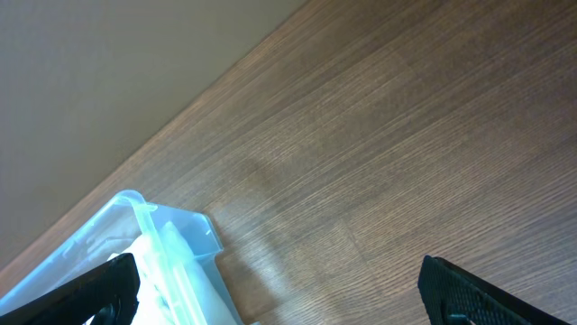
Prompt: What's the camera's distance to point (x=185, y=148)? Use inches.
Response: I'd estimate 18.5in.

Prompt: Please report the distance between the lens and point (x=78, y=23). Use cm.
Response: 30.1cm.

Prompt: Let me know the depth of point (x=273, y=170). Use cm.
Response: 40.2cm or so.

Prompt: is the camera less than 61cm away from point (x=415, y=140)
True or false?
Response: True.

